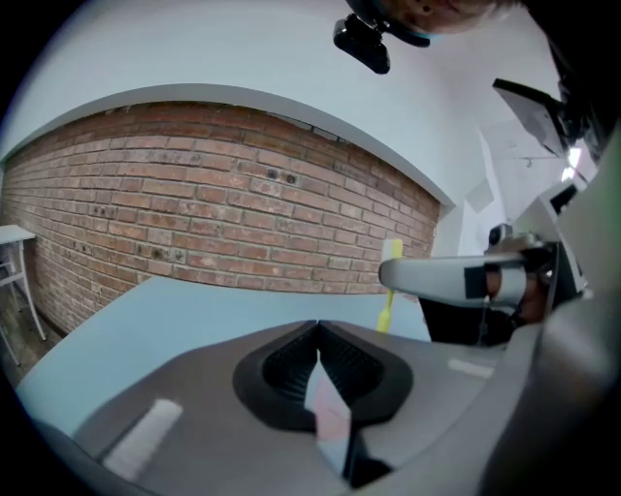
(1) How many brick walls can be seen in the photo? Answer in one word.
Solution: One
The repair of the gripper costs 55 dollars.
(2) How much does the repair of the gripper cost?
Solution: The repair of the gripper costs 55 dollars.
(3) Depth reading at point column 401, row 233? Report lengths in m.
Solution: 0.733 m
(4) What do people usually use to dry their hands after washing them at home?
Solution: A towel
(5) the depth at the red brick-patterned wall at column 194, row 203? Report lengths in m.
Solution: 0.404 m
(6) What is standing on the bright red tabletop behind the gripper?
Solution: The tabletop behind the gripper is pale blue, not bright red.
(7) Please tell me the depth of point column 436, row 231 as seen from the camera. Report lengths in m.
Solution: 0.868 m
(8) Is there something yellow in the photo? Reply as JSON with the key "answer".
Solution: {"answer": "yes"}
